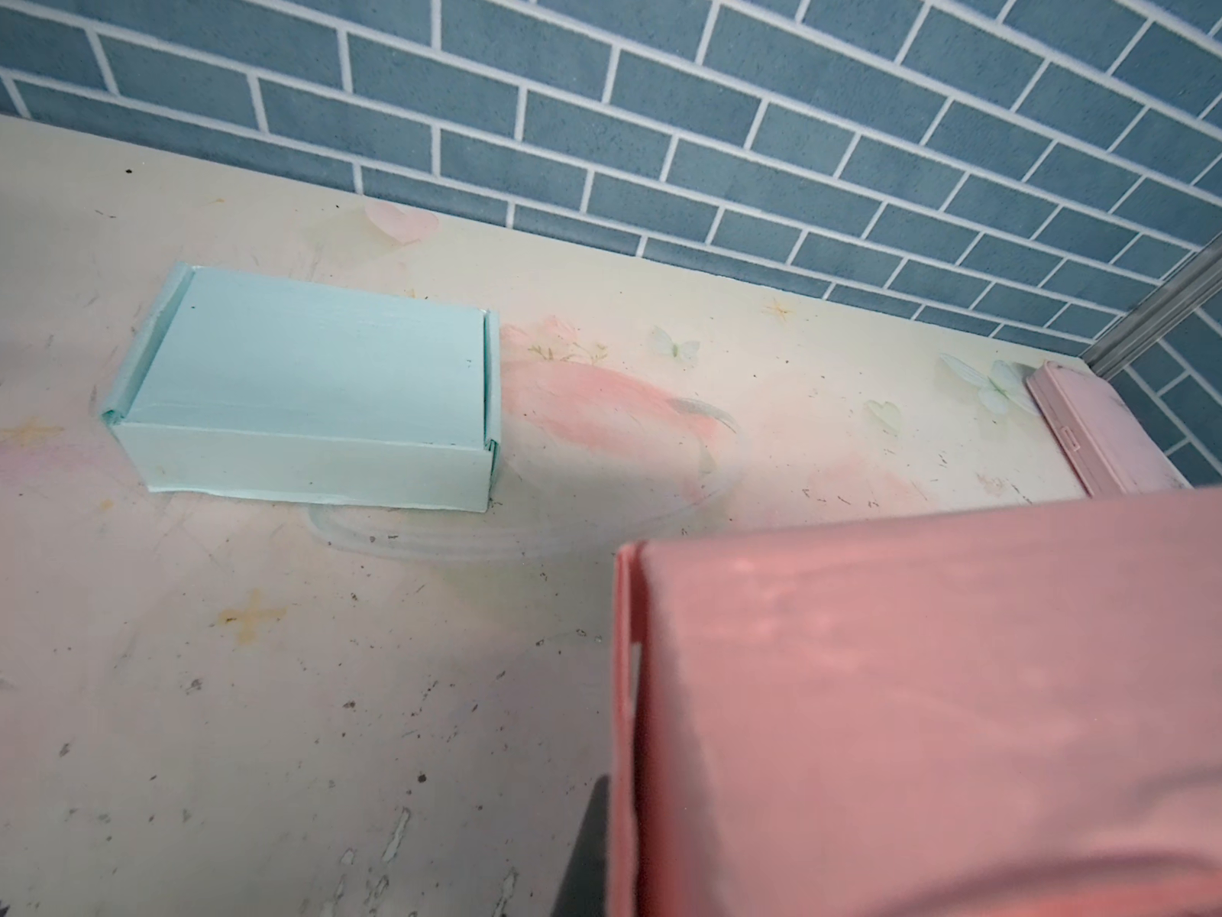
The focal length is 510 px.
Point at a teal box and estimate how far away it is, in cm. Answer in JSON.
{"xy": [290, 390], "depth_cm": 23.9}
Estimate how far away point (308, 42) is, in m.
0.36
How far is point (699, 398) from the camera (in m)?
0.39
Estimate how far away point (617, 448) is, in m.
0.34
